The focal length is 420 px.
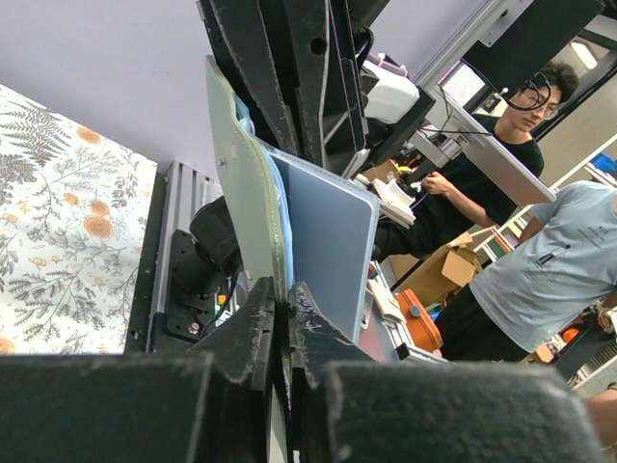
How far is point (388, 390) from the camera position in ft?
0.108

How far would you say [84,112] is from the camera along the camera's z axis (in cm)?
70.4

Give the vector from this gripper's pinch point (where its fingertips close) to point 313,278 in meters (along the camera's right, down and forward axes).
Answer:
(0.012, -0.003, 0.006)

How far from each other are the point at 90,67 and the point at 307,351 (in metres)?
0.744

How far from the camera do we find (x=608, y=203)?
4.721 feet

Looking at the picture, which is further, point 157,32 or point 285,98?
point 157,32

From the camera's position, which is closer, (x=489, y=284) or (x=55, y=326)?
(x=55, y=326)

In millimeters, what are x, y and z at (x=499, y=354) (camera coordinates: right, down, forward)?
(751, 484, 1656)

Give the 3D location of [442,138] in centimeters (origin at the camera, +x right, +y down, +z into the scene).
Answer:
(30.8, -21.4, 97.0)

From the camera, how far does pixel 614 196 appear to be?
1.440 metres

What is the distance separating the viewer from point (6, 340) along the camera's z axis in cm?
37.0

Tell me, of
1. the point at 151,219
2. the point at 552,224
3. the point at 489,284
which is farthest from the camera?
the point at 489,284

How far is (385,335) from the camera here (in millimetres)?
853

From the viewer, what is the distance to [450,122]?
0.943m

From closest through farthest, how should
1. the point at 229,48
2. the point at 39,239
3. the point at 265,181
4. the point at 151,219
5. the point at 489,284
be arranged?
the point at 265,181, the point at 229,48, the point at 39,239, the point at 151,219, the point at 489,284

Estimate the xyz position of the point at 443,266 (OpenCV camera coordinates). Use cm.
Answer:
(100.4, 26.2, 313.6)

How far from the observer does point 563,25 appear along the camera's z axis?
81.4 cm

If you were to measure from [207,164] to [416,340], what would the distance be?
1036 millimetres

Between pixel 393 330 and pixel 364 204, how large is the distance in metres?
0.805

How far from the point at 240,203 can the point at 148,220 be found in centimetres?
53.2

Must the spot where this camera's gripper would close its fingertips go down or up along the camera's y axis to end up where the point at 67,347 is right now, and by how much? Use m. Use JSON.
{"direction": "down", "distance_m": 0.098}

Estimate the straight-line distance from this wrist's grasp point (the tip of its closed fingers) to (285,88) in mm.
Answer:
91

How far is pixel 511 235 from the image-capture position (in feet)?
13.347

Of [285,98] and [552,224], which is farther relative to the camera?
[552,224]

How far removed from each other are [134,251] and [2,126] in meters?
0.259

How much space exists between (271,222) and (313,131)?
0.061 m

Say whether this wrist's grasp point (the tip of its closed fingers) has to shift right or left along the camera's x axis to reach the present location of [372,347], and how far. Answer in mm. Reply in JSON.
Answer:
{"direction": "right", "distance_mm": 131}
